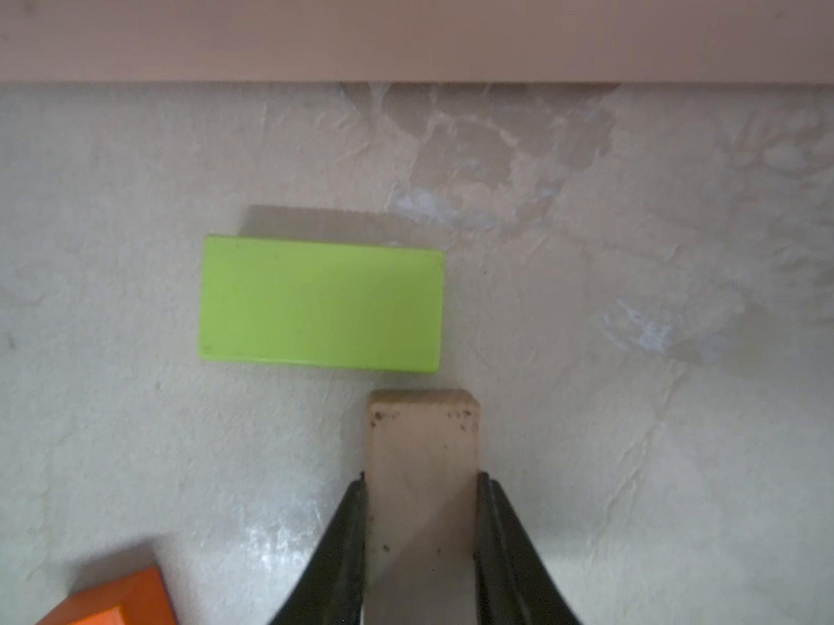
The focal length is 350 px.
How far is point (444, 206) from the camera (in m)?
0.104
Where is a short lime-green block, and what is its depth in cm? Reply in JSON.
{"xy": [322, 304], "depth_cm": 8.8}
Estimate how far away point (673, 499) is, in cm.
10.8
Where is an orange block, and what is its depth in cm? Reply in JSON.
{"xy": [131, 600], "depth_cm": 9.5}
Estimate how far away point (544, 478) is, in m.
0.107
